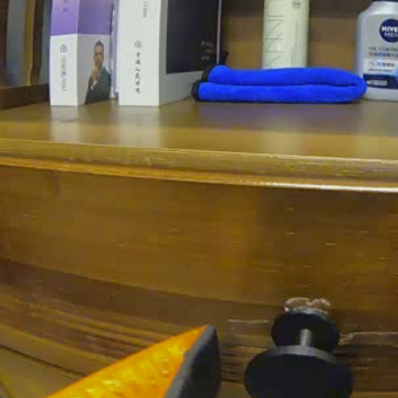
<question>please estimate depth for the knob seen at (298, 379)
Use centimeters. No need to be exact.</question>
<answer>about 12 centimeters</answer>
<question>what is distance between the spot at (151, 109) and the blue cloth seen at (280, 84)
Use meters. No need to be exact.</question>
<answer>about 0.11 meters</answer>
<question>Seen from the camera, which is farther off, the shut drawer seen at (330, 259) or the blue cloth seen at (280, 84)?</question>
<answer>the blue cloth</answer>
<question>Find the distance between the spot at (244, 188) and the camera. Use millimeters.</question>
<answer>about 157 millimeters</answer>
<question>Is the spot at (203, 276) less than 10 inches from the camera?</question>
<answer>yes</answer>
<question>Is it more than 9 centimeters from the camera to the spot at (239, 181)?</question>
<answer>yes</answer>
